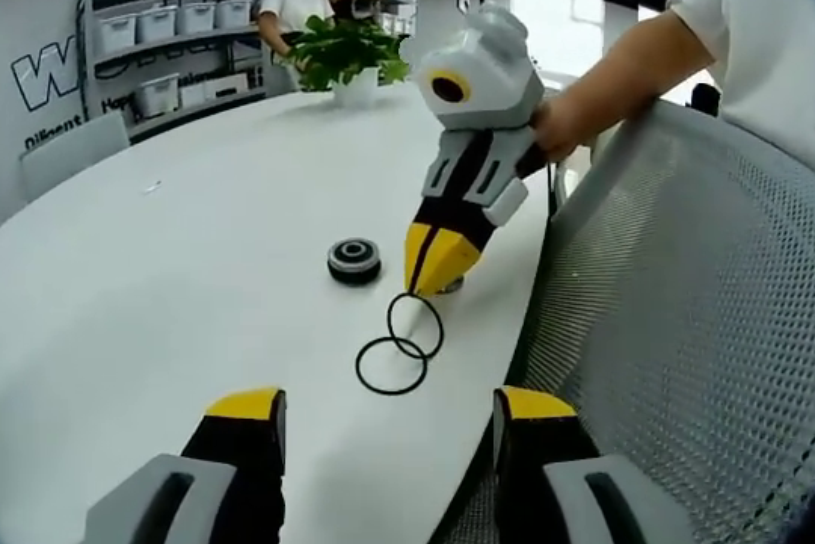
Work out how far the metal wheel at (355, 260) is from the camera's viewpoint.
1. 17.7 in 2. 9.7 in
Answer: 2. 9.7 in
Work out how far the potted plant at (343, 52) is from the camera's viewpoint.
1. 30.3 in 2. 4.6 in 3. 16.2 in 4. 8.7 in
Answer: 1. 30.3 in
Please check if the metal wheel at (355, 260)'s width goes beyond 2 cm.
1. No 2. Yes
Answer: 2. Yes
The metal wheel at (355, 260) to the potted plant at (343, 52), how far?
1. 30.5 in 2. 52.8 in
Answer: 1. 30.5 in
